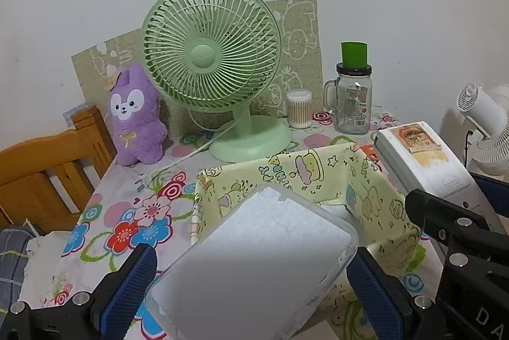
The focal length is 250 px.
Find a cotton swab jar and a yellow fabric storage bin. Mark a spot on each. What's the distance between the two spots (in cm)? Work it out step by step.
Cotton swab jar: at (299, 109), depth ≈ 52.1 cm
Yellow fabric storage bin: at (379, 189), depth ≈ 23.8 cm
Gap across the image ≈ 16.0 cm
Depth gap = 52.1 - 23.8 = 28.3 cm
Straight-line distance = sqrt(gap across the image^2 + depth gap^2) = sqrt(16.0^2 + 28.3^2) = 32.5 cm
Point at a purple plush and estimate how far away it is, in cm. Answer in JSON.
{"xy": [135, 115], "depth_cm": 48.0}
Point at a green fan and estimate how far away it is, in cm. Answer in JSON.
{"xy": [211, 61], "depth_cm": 32.3}
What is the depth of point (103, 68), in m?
0.495
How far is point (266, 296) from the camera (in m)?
0.088
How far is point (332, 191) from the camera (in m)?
0.321
